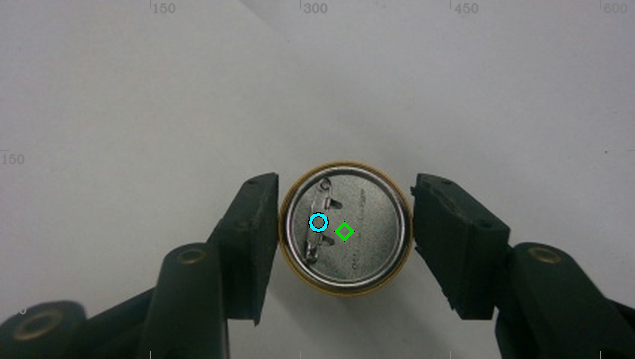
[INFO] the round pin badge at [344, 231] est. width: 3.9 centimetres.
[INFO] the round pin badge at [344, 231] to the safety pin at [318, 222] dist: 0.8 centimetres.
